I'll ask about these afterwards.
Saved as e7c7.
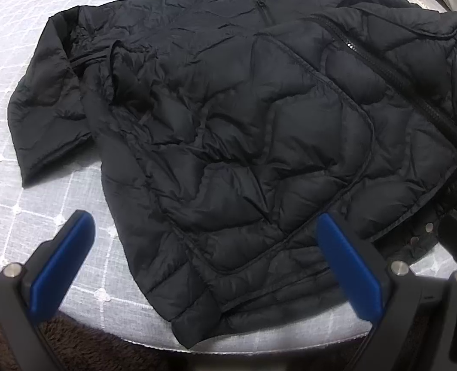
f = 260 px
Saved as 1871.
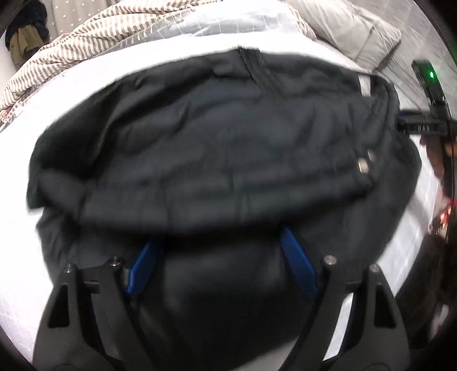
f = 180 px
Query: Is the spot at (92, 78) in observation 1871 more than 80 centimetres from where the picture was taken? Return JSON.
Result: {"value": false}
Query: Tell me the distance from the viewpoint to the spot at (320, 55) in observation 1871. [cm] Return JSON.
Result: {"value_cm": 47.1}
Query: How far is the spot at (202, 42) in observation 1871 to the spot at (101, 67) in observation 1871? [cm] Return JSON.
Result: {"value_cm": 35.5}
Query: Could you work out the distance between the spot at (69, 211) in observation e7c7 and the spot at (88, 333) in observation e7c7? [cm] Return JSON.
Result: {"value_cm": 12.3}
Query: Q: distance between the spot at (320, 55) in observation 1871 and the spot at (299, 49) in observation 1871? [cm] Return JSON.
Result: {"value_cm": 9.4}
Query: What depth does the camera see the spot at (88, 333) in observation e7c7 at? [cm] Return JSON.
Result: {"value_cm": 18.5}
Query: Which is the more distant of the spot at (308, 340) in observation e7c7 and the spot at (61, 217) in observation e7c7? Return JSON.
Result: {"value": "spot at (61, 217) in observation e7c7"}
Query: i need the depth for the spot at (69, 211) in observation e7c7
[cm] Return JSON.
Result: {"value_cm": 23.2}
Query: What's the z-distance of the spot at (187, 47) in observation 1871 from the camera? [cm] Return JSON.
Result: {"value_cm": 43.2}
